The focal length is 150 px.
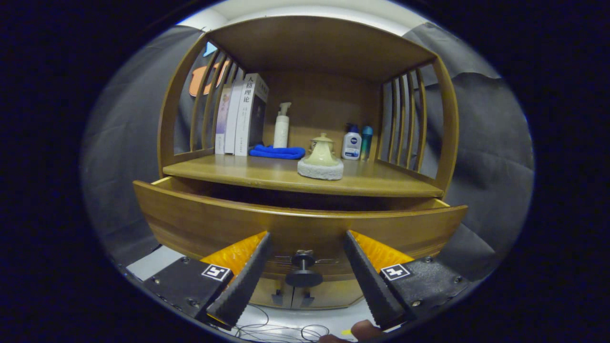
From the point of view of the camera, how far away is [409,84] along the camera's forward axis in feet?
0.948

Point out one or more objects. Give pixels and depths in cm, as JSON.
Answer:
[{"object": "books", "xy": [240, 116], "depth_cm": 34.4}]

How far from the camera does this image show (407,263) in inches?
2.50

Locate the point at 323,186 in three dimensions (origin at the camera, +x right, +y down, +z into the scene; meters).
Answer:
(0.019, 0.019, 0.197)

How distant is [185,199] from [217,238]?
0.199 ft

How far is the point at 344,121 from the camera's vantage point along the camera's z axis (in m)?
0.511

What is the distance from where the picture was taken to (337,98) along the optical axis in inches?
19.19

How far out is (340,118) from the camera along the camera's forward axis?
0.509m

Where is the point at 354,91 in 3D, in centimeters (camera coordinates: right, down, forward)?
(16.9, -35.6, 47.7)

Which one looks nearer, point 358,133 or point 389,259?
point 389,259

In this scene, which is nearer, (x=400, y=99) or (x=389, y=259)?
(x=389, y=259)

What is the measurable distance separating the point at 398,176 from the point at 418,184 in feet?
0.203

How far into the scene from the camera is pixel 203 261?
0.067 metres

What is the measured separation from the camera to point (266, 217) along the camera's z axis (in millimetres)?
130

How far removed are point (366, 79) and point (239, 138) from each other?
1.695 feet

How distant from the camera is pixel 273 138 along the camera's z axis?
1.705 feet

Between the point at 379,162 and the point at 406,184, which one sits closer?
the point at 406,184

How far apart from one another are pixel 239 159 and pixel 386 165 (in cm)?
42.8
